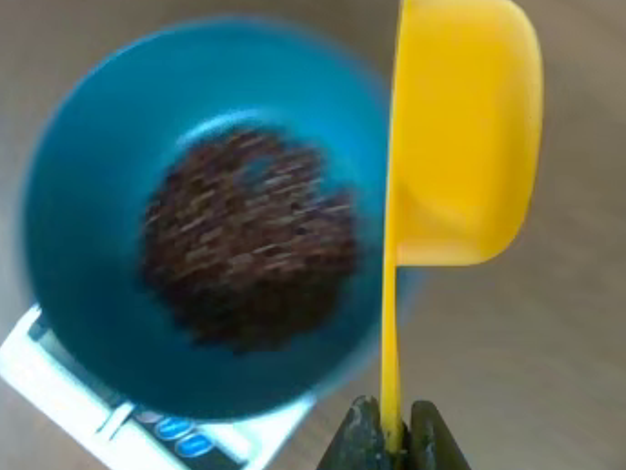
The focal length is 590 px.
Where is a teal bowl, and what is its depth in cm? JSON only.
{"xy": [222, 73], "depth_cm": 28.2}
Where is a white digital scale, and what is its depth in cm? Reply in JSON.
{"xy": [191, 461], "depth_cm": 30.9}
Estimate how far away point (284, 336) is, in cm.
29.4
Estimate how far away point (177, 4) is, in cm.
36.8
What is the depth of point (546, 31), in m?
0.364
